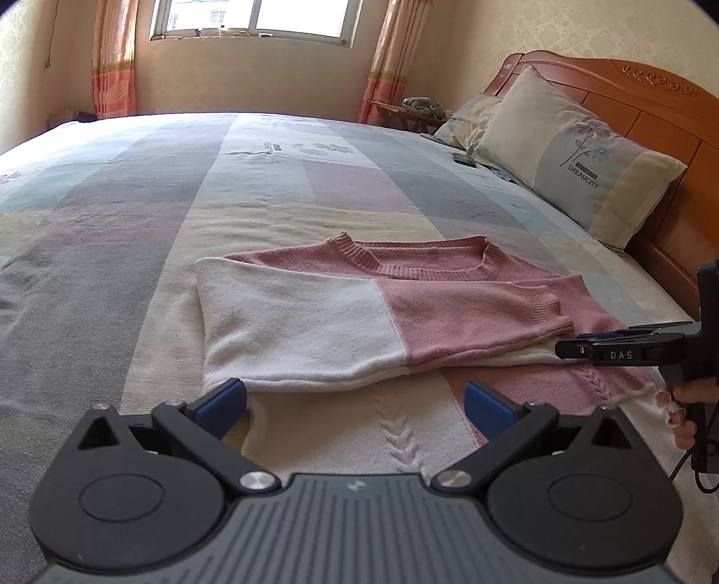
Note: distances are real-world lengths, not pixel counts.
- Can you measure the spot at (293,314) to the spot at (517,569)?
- 24.9 cm.
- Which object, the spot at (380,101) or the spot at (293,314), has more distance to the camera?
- The spot at (380,101).
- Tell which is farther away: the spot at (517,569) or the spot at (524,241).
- The spot at (524,241).
